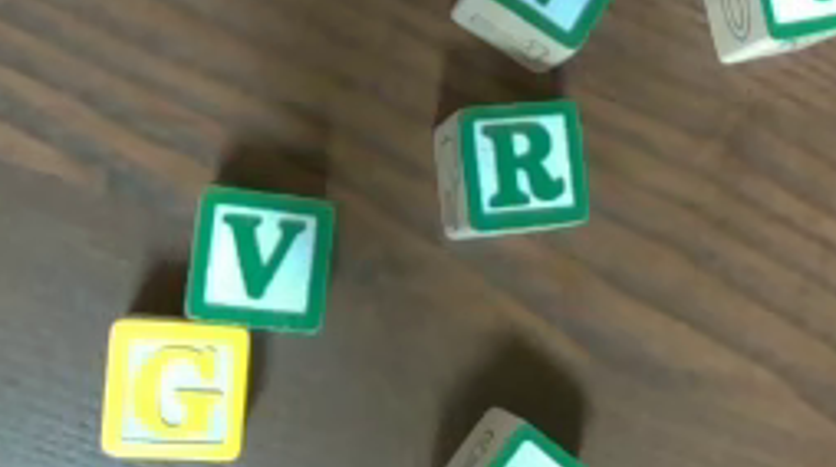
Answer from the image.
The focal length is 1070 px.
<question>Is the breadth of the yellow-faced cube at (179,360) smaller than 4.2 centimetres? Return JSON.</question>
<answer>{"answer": true}</answer>
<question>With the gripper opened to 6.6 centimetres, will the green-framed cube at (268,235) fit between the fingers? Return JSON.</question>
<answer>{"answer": true}</answer>
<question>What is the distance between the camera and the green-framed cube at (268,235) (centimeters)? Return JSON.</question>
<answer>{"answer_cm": 24.2}</answer>
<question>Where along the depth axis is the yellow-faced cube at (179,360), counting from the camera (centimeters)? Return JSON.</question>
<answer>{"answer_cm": 23.7}</answer>
